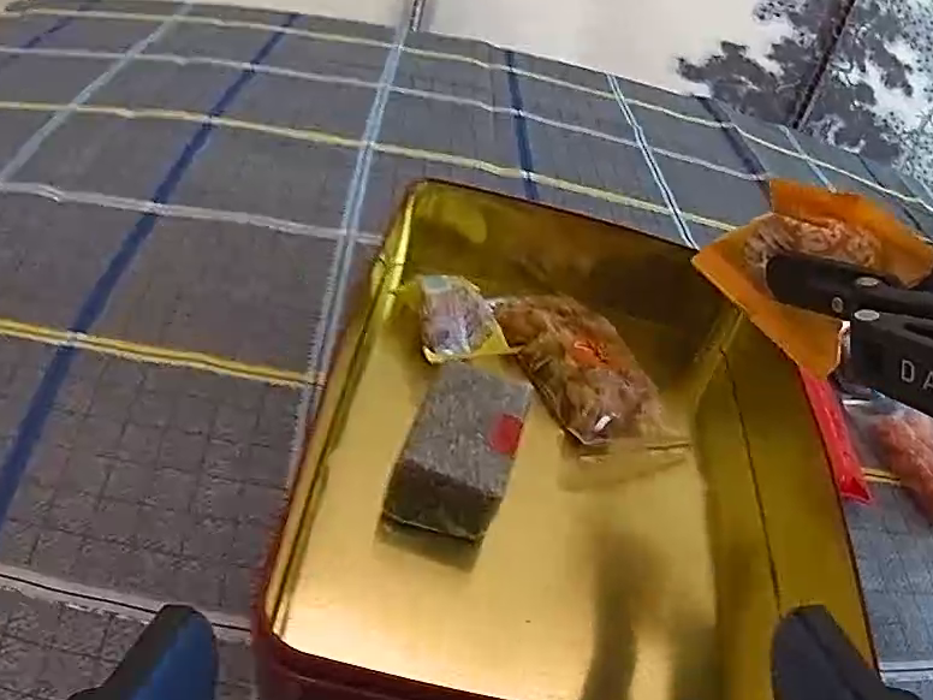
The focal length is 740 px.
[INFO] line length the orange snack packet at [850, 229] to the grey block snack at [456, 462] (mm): 156
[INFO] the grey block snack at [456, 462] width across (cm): 3.6
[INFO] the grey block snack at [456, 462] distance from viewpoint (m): 0.239
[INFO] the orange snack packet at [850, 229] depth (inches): 9.0
